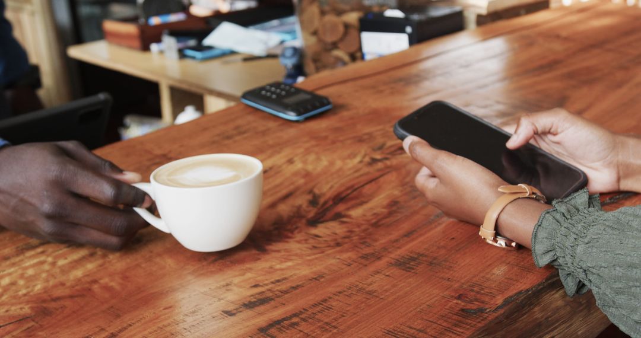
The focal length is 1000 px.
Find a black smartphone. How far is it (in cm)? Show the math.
Position in the image: (490, 149)
Edge pixels: (409, 114), (584, 185)
Size in pixels = √((584 - 409)² + (185 - 114)²) = 189 px
Physical size ≈ 15.8 cm
Depth = focal length · physical size / size in pixels = 1000 · 15.8 / 189 = 83.6 cm
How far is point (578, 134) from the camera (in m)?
0.844
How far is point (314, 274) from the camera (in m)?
0.708
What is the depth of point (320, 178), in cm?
86.1
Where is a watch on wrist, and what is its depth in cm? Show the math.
Position in the image: (499, 207)
Edge pixels: (486, 241), (526, 184)
Size in pixels = √((526 - 486)² + (241 - 184)²) = 70 px
Physical size ≈ 5.2 cm
Depth = focal length · physical size / size in pixels = 1000 · 5.2 / 70 = 74.3 cm
